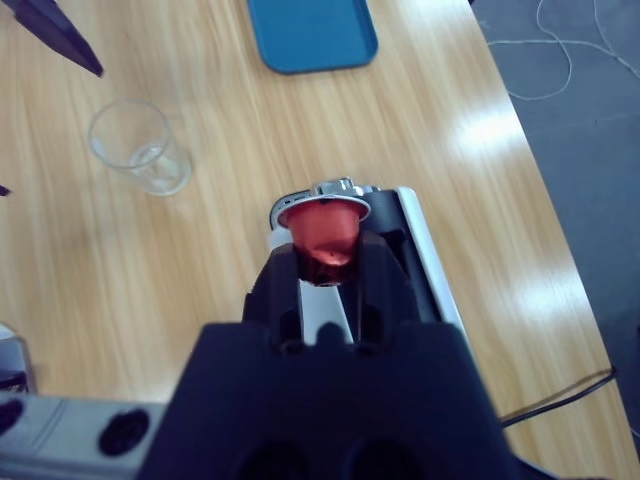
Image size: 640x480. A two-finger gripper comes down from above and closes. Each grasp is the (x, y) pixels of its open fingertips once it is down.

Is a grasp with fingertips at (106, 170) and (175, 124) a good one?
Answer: Yes

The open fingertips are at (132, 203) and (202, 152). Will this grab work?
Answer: No

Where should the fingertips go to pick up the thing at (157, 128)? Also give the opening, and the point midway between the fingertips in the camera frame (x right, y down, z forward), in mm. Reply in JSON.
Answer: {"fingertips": [[105, 169], [174, 123]], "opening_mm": 90, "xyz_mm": [-207, -120, 327]}

